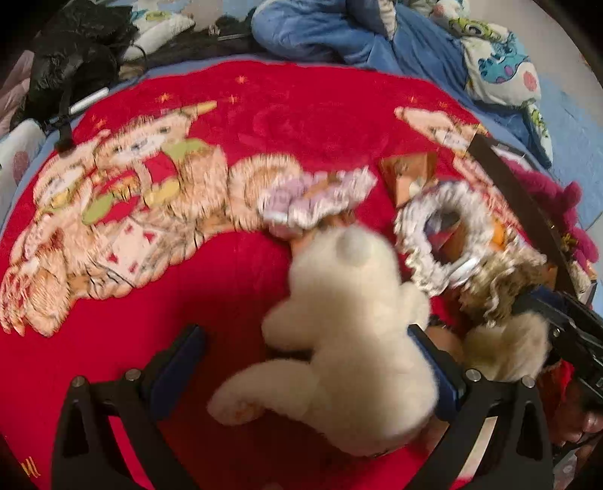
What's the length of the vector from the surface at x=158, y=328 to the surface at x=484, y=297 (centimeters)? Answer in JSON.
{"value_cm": 19.3}
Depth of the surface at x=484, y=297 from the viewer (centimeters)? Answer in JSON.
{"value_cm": 11.0}
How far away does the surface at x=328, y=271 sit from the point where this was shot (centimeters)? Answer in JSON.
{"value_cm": 9.5}
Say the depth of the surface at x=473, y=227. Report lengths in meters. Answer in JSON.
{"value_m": 0.107}
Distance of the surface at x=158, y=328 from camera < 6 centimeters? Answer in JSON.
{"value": false}
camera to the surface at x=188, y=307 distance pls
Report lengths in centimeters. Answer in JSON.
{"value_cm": 11.3}
